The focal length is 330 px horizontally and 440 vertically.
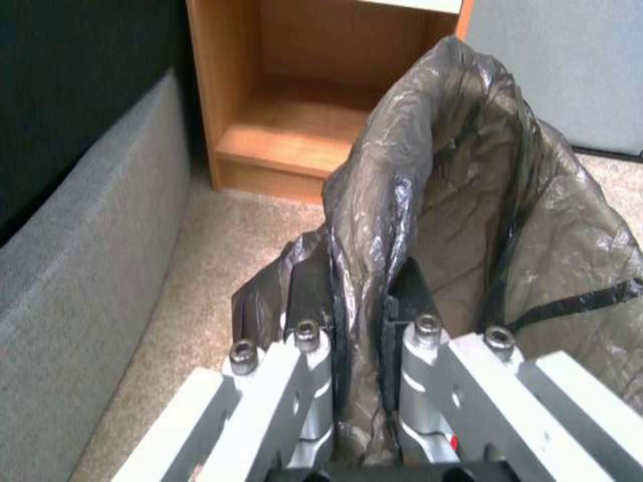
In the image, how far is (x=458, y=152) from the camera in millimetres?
182

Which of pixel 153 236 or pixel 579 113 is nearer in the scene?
pixel 153 236

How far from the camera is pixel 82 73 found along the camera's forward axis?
0.301 meters

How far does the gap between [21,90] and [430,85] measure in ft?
0.973

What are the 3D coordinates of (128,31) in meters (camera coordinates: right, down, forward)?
(-0.209, -0.174, 0.354)

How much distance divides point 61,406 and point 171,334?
135 millimetres

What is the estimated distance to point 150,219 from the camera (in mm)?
408

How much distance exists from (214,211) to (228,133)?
4.26 inches

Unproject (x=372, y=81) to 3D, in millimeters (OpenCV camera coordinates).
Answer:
(113, -265, 709)

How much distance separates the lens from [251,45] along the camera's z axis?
0.648 m

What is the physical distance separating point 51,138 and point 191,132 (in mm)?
292

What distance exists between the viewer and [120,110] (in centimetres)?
35.9

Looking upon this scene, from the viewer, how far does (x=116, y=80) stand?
347mm

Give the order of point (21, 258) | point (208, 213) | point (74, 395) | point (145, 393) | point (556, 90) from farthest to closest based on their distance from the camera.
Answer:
point (556, 90), point (208, 213), point (145, 393), point (74, 395), point (21, 258)

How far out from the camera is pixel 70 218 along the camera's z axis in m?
0.285

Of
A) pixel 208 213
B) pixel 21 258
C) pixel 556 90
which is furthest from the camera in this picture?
pixel 556 90

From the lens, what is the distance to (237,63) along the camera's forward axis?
1.943ft

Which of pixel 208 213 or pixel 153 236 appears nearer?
pixel 153 236

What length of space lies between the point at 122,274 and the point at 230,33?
1.162 feet

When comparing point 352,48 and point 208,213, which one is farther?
point 352,48

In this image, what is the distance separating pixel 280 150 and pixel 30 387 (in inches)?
15.75

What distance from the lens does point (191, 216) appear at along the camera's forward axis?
21.21 inches

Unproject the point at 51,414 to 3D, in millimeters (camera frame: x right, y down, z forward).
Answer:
(-232, 110, 281)
